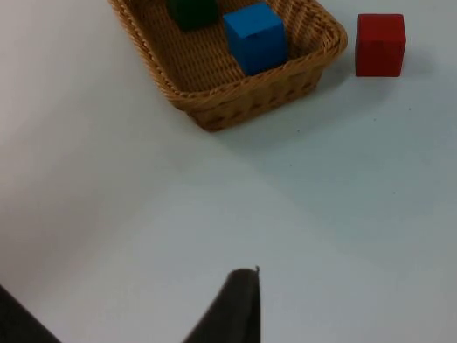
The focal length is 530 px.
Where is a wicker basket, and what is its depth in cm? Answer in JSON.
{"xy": [193, 68], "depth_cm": 59.7}
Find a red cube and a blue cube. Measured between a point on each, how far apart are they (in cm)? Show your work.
Red cube: pixel (381, 33), depth ≈ 56.0 cm
Blue cube: pixel (255, 31), depth ≈ 54.8 cm
Gap in the image plane ≈ 13.1 cm
Depth gap = 56.0 − 54.8 = 1.2 cm
Straight-line distance = √(gap in the image plane² + depth gap²) = √(13.1² + 1.2²) = 13.2 cm
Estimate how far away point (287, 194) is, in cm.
48.7
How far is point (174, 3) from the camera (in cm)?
61.6
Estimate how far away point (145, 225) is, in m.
0.47
